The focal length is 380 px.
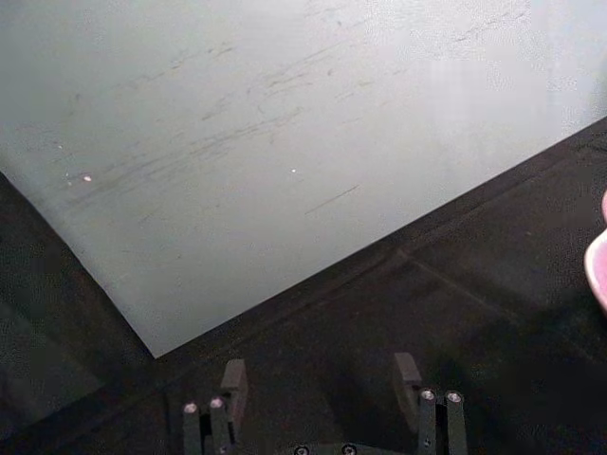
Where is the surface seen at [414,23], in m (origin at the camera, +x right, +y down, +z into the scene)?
(0.211, -0.381, 0.711)

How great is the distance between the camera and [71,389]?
574 millimetres

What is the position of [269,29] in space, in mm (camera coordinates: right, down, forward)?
(-60, -325, 629)

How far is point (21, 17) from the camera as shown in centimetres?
51.7

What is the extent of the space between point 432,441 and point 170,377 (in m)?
0.320

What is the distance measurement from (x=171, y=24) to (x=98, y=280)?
447mm

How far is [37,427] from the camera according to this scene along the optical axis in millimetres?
389

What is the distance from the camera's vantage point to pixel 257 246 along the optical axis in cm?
73.9

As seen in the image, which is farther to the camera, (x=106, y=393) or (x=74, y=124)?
(x=74, y=124)

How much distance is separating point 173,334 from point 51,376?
21.6 cm

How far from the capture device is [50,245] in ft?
1.856

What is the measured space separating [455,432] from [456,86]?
0.790m

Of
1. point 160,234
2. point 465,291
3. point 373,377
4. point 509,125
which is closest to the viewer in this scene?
point 373,377

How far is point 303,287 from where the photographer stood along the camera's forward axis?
1.403 ft

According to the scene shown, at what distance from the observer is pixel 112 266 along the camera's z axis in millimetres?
658

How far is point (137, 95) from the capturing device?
593 mm

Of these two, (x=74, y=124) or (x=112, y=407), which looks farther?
(x=74, y=124)

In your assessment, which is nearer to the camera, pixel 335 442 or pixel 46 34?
pixel 335 442

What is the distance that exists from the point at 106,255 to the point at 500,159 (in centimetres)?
87.0

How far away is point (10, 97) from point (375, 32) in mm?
604

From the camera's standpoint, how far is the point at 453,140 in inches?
32.36

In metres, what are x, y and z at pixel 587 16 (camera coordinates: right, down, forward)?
(0.641, -0.466, 0.842)

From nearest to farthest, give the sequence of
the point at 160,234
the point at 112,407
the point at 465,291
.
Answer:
the point at 465,291, the point at 112,407, the point at 160,234
